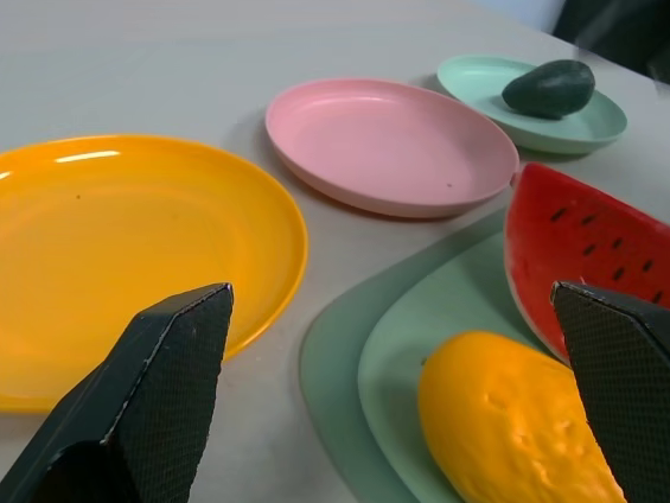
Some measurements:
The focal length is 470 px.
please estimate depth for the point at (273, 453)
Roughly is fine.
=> It's 18 centimeters away.
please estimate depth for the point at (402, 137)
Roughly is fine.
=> It's 38 centimeters away.
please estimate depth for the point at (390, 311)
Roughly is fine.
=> It's 23 centimeters away.
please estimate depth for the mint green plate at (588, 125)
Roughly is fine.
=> It's 44 centimeters away.
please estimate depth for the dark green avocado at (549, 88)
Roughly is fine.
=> It's 42 centimeters away.
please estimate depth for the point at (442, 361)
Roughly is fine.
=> It's 16 centimeters away.
